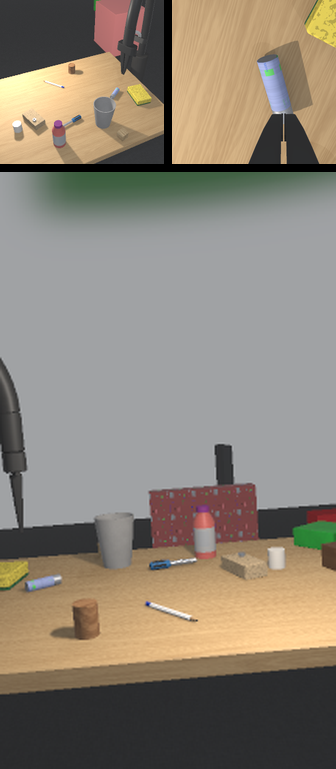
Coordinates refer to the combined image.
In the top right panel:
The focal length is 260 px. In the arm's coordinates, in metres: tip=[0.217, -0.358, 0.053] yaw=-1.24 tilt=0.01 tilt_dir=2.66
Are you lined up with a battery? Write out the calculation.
Battery: at (275, 84)
Going straight down, the gripper lands at: (284, 56)
Offset right in the image ≈ -0.009 m
Offset up in the image ≈ -0.022 m
Image right, in the arm's axes = (cos(yaw), sin(yaw)) = (cos(-1.24), sin(-1.24)) = (0.325, -0.946)
Image up, in the arm's axes = (-sin(yaw), cos(yaw)) = (0.946, 0.325)
Move = offset right * image right + offset up * image up = -0.009 * (0.325, -0.946) + (-0.022) * (0.946, 0.325) = (-0.024, 0.001) m
Target = tip + move = (0.217, -0.358) + (-0.024, 0.001) = (0.193, -0.357) m
Distance to move = sqrt((-0.024)^2 + 0.001^2) = 0.024 m
Lined up (within 0.02 m)? 0.024 >= 0.02, so no
